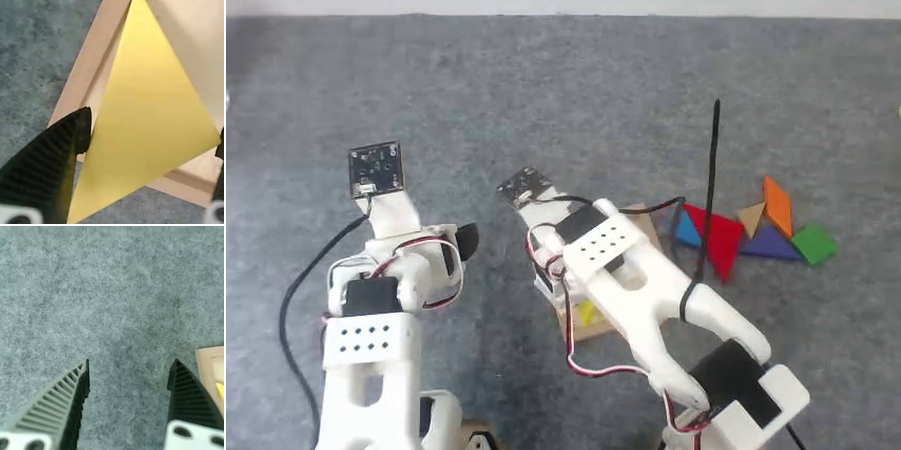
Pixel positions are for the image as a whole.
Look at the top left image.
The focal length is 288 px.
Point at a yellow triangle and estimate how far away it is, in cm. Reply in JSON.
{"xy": [148, 85], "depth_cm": 11.0}
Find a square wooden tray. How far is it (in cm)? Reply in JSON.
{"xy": [102, 26], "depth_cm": 12.2}
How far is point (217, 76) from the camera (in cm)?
13.7
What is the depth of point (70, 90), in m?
0.134
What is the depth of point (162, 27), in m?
0.127
